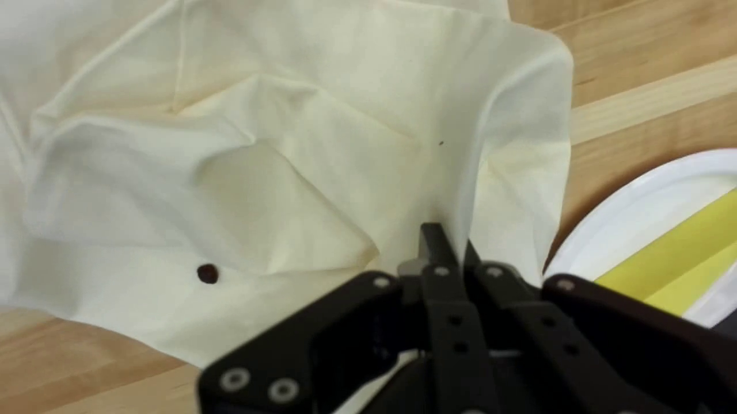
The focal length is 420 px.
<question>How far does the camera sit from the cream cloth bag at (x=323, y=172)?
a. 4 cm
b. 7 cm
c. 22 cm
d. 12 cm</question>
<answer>c</answer>
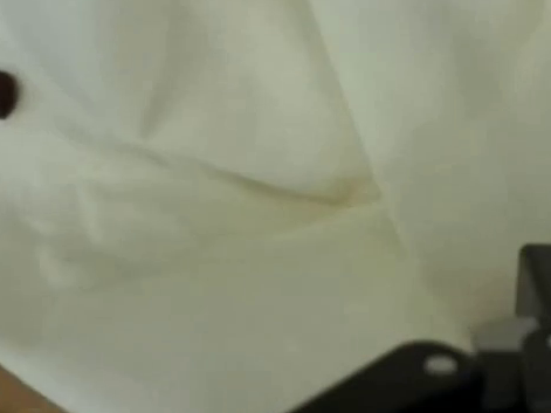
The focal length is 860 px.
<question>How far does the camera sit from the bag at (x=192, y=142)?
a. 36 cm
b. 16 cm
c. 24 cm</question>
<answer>c</answer>
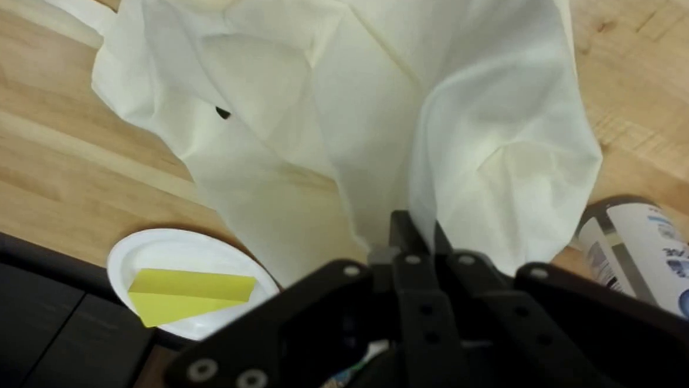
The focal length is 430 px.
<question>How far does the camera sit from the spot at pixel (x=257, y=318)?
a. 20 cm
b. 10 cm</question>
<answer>b</answer>
